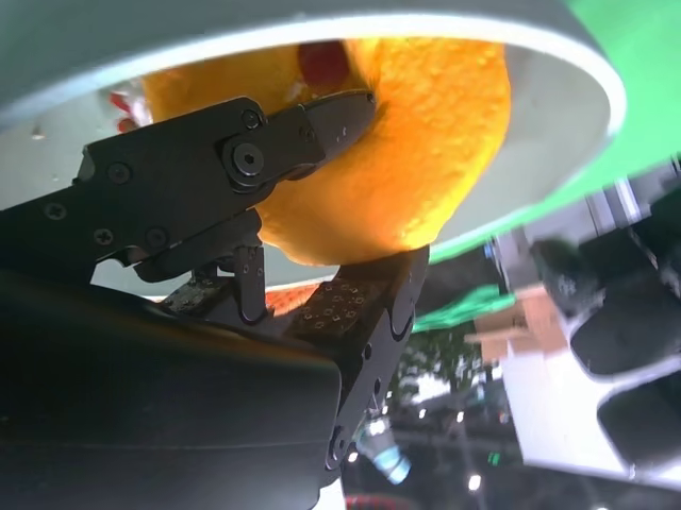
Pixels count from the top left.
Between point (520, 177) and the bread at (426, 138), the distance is 8.2 centimeters.
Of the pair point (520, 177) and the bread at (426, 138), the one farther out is point (520, 177).
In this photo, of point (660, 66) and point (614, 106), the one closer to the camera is point (614, 106).
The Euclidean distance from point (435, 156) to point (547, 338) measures 241.3 centimeters.
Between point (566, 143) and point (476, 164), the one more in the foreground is point (476, 164).
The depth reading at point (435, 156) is 11.3 centimeters.
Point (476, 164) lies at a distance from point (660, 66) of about 25.9 centimeters.
